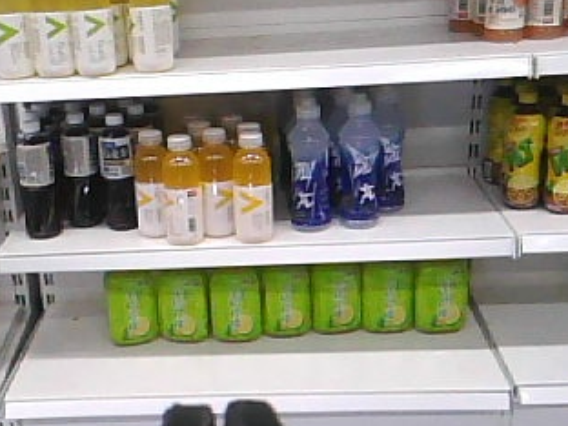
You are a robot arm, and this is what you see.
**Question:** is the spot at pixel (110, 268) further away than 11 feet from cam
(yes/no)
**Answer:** No.

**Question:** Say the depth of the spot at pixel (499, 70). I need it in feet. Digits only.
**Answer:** 4.7

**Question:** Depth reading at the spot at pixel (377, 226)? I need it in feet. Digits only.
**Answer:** 5.3

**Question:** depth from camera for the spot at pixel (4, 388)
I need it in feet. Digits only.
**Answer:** 5.4

